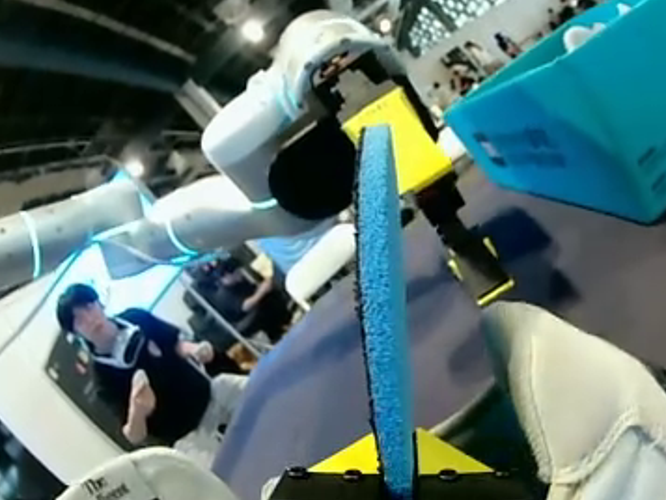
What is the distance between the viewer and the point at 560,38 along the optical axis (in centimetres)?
49.4

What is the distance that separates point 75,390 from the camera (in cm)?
248.7

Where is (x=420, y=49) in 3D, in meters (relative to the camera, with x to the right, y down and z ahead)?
(1.540, -3.959, 6.844)

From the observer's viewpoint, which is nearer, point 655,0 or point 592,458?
point 592,458

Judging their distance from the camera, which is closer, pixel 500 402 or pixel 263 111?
pixel 500 402

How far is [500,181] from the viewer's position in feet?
1.691

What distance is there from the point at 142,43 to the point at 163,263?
5.615m

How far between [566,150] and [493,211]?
0.224 m

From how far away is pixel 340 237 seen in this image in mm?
1852

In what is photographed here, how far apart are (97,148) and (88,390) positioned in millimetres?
4387

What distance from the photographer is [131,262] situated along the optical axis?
1.914 feet

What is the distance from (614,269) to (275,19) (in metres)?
6.866

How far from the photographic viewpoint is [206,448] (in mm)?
1564

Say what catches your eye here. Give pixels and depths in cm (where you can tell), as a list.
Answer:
- shoe (599,443)
- insole (377,295): 8.1 cm

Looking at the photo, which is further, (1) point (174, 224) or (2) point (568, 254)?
(1) point (174, 224)

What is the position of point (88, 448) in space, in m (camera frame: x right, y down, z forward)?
(-1.973, 1.422, 2.322)

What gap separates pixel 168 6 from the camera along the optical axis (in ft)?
13.927

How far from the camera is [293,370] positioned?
2.119 ft
